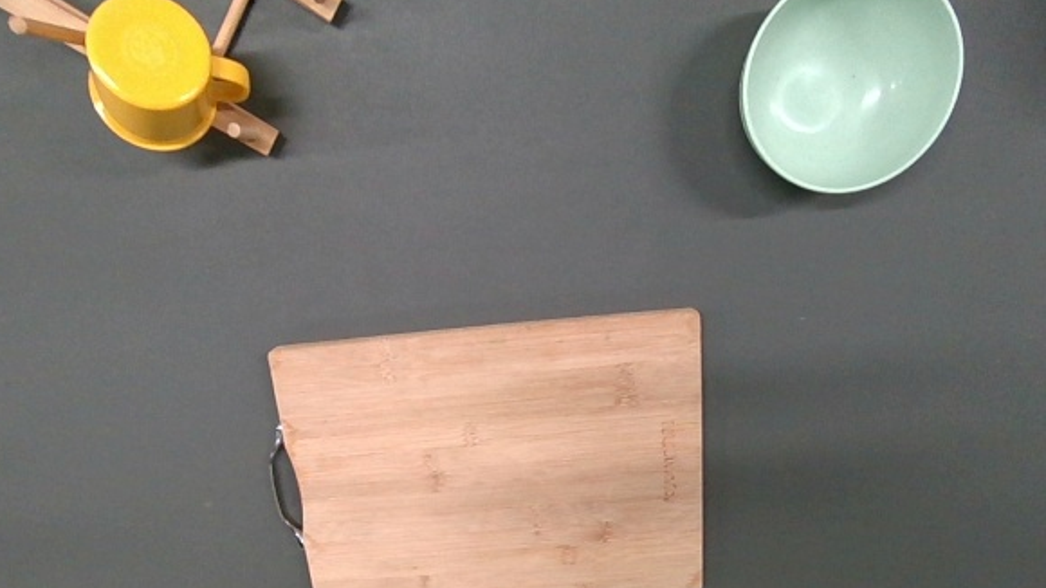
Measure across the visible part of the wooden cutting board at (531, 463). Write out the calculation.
True size: about 32.5 cm
Edge pixels: (297, 484), (702, 449)
Size in the image = sqrt((702 - 297)^2 + (484 - 449)^2) = 407 px
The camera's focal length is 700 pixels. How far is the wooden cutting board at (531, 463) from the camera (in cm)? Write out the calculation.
Distance = focal length * true size / size in the image = 700 * 32.5 / 407 = 55.9 cm
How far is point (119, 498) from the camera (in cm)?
59.4
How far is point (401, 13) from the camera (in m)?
0.48
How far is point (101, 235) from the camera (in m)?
0.53
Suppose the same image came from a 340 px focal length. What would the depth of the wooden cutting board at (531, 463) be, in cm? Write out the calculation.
Distance = focal length * true size / size in the image = 340 * 32.5 / 407 = 27.1 cm
